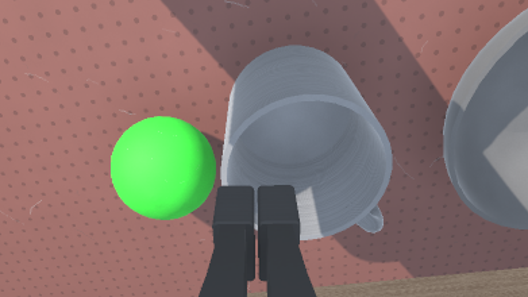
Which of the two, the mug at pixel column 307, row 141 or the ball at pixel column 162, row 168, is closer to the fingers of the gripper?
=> The ball
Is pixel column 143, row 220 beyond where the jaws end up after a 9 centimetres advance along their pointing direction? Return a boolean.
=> True
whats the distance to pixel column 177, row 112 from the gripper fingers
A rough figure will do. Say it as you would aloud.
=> Seventeen centimetres
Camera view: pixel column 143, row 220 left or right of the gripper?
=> Left
